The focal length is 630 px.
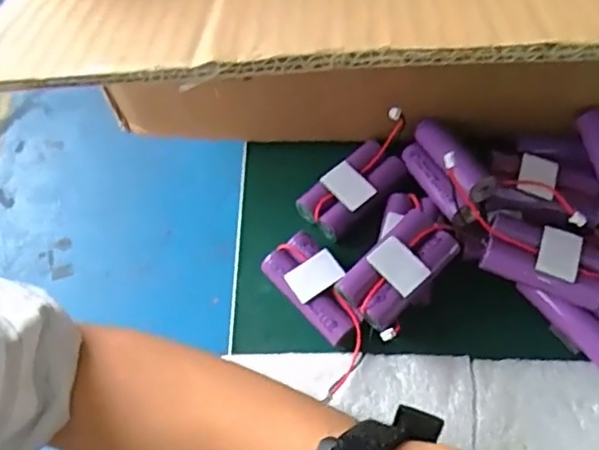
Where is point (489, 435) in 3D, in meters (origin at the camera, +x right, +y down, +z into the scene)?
(0.098, 0.109, 0.324)

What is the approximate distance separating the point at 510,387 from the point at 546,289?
56 millimetres

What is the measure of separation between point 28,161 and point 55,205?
0.123m

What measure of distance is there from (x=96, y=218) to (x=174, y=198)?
16.6 cm

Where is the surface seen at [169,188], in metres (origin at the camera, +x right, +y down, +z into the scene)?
(-0.249, -0.071, 1.202)

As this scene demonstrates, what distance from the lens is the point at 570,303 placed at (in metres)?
0.337

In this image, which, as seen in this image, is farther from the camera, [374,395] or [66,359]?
[374,395]

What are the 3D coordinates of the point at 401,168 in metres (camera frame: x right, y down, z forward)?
(0.064, -0.036, 0.397)

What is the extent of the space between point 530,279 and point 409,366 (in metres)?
0.081

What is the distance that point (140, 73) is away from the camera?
0.696ft

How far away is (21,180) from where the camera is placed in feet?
4.171

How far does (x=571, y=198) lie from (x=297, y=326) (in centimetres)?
17.6

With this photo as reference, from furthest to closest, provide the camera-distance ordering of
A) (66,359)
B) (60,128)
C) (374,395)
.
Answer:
1. (60,128)
2. (374,395)
3. (66,359)

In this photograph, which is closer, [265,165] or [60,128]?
[265,165]

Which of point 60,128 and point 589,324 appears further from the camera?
point 60,128

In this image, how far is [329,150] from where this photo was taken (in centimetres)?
41.1

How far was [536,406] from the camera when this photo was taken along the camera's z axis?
0.329 m

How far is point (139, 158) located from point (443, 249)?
0.981 metres

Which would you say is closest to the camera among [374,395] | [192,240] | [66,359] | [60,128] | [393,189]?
[66,359]

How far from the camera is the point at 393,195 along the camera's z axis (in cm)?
38.4

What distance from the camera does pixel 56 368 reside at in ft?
0.980

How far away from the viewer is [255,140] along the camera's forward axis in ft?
1.365

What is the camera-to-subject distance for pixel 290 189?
1.342 ft
